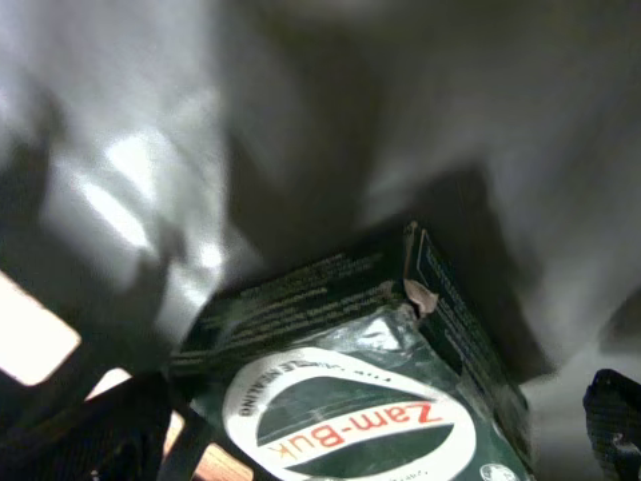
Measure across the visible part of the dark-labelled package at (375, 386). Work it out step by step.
True span: about 6.7 cm
Edge pixels: (226, 443), (491, 342)
Span in pixels = sqrt((491 - 226)^2 + (443 - 342)^2) = 284 px
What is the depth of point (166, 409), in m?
0.10
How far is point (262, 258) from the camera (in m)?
0.10
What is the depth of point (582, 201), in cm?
8.2
